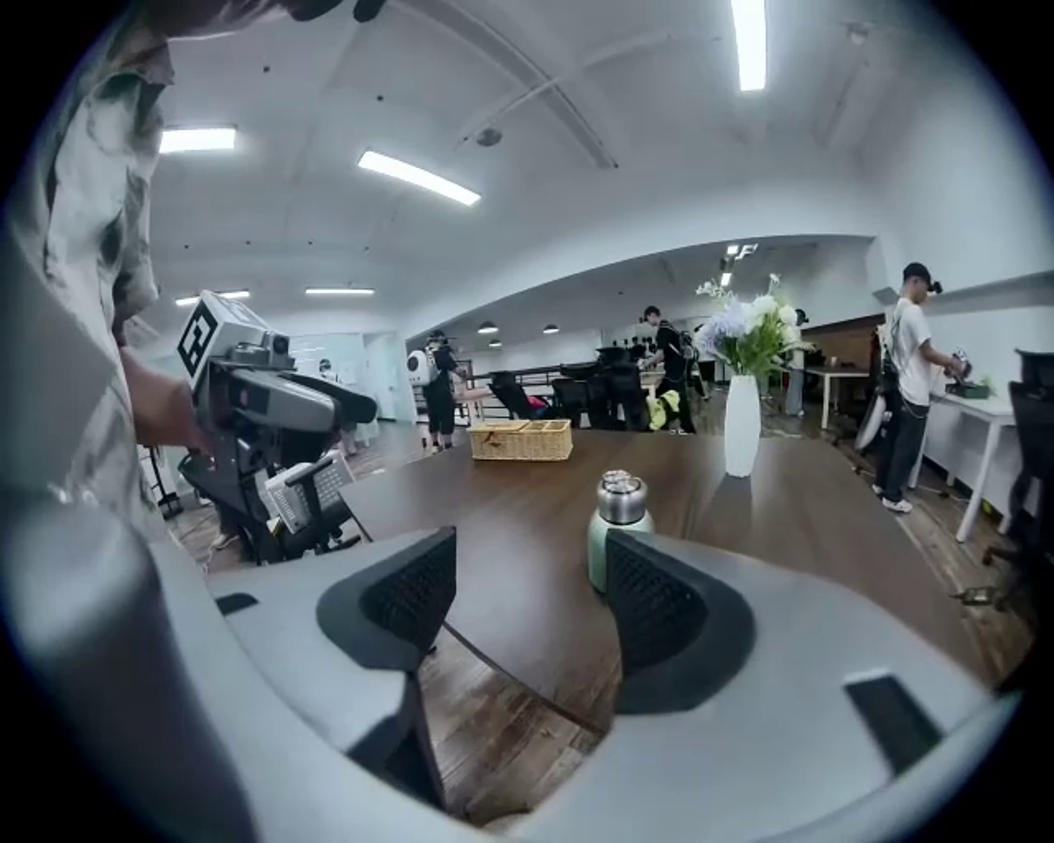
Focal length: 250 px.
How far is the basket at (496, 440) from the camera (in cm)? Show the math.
Physical size ≈ 30.2 cm
Edge pixels: (471, 440), (570, 440)
Apparent size = 570 - 471 = 99 px
Distance from the camera = focal length * physical size / apparent size = 250 * 30.2 / 99 = 76.3 cm
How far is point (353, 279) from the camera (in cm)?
400.6
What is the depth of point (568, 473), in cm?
59.4
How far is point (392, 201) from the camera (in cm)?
256.1
